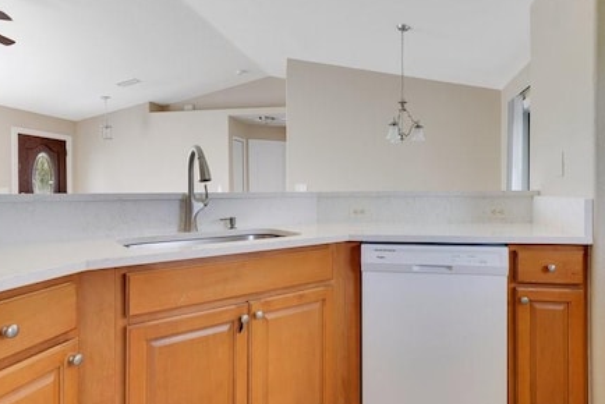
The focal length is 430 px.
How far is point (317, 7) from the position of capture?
137 inches

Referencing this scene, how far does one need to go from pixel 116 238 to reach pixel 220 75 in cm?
533

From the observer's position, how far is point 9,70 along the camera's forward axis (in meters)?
5.40

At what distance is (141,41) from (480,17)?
3.77m

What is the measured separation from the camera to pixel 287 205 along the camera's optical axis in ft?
7.74

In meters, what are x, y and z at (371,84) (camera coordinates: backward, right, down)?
(-5.10, 0.83, -1.40)

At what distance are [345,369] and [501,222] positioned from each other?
1168 millimetres

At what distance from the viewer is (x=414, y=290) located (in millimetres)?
1773

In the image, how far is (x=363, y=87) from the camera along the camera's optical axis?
16.8 feet

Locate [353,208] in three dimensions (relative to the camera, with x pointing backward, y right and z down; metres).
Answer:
(-2.45, 0.30, 0.03)

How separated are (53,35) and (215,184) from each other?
3.08 m

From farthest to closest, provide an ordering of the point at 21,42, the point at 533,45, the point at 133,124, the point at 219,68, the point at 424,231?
the point at 133,124 > the point at 219,68 > the point at 21,42 > the point at 533,45 > the point at 424,231

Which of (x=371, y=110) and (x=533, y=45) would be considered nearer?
(x=533, y=45)

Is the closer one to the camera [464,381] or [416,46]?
[464,381]

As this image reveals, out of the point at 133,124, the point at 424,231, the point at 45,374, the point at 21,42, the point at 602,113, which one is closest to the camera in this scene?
the point at 45,374

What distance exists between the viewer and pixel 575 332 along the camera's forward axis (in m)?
1.64

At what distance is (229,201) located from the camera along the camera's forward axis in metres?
2.20

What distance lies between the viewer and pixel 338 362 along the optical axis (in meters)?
1.84

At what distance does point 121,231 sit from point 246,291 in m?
0.66

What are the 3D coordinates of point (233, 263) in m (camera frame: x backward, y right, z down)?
(-1.52, -0.23, 0.21)

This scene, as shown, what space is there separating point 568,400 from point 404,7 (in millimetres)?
2599

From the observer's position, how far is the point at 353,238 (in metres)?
1.84

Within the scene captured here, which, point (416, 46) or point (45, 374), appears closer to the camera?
point (45, 374)
